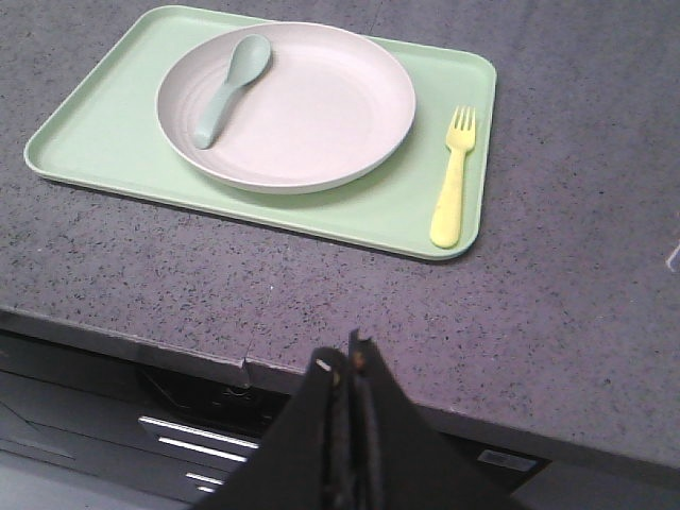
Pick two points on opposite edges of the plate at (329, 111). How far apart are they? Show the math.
Physical size ≈ 22.2 cm
Edges: (156, 108), (414, 108)
Size in pixels = 414 - 156 = 258 px
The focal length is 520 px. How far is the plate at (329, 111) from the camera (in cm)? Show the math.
Depth = focal length * physical size / size in pixels = 520 * 22.2 / 258 = 44.7 cm
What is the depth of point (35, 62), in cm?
52.9
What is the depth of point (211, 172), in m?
0.407
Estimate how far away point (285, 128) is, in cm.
47.5
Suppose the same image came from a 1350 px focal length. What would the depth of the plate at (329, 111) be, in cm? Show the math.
Depth = focal length * physical size / size in pixels = 1350 * 22.2 / 258 = 116.2 cm
